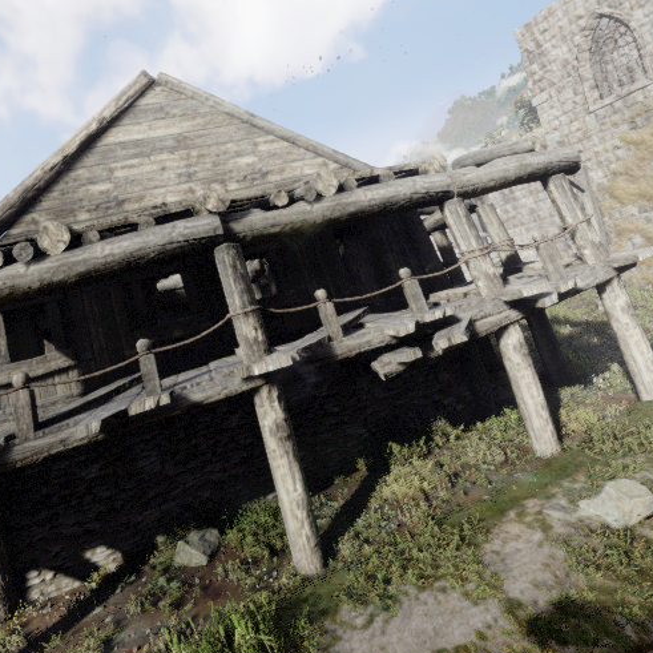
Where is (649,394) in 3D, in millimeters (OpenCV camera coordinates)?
(5770, 1161, 8113)

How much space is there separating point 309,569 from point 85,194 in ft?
24.9

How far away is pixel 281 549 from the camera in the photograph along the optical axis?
6.80 m

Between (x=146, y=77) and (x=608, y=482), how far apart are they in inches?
404

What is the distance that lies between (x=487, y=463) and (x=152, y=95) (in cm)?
961

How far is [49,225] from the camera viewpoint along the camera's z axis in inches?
219

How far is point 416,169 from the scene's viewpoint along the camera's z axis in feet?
25.2

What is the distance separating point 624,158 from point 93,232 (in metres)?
17.8

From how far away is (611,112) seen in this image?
1541 centimetres

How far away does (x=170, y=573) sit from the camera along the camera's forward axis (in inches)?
267

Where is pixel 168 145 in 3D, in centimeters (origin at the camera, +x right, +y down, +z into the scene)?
(-330, -377, 835)

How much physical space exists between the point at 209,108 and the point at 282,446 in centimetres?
706

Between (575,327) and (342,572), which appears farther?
(575,327)

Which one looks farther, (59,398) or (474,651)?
(59,398)

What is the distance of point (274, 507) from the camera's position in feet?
24.2

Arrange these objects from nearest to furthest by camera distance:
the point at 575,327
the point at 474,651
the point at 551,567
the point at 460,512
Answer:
1. the point at 474,651
2. the point at 551,567
3. the point at 460,512
4. the point at 575,327

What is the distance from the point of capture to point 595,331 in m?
14.2

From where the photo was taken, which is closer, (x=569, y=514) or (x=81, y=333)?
(x=569, y=514)

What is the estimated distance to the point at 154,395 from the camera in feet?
18.2

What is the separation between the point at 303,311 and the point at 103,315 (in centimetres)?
383

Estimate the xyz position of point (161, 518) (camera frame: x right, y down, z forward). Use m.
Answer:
(-2.85, 3.25, 7.51)

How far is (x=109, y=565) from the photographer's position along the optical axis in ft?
24.1

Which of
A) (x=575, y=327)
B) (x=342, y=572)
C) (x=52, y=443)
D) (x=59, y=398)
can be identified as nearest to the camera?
(x=52, y=443)
